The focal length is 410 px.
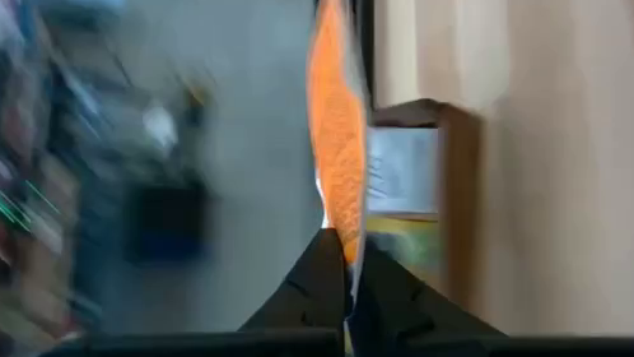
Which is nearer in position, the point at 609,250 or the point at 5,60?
the point at 609,250

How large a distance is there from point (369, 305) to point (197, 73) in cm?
317.6

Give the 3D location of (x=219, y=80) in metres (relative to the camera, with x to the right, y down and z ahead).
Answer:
(-0.671, -0.668, 2.815)

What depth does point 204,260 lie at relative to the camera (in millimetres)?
2571

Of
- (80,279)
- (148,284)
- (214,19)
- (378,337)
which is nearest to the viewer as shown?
(378,337)

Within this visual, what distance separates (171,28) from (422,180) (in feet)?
12.384

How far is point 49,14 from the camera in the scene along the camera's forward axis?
286.2cm

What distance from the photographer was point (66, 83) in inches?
109.21

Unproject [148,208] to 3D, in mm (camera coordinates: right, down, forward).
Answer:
(-1030, 183, 2489)

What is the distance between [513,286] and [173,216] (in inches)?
96.27

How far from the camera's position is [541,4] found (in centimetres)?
30.2

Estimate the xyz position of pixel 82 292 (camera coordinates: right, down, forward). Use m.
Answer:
(-1.358, 0.659, 2.339)

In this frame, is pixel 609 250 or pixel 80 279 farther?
pixel 80 279

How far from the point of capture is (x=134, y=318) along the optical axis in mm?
2412

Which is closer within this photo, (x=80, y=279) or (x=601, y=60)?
(x=601, y=60)

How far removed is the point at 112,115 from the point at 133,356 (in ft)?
10.506

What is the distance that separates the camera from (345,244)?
0.096 meters

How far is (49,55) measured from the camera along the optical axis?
276.4cm

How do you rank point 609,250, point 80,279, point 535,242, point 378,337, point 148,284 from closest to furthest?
point 378,337, point 609,250, point 535,242, point 80,279, point 148,284

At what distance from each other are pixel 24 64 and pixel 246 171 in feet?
5.549

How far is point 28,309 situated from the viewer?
6.968 feet

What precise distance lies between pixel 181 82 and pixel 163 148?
620 mm

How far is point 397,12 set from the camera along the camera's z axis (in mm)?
417
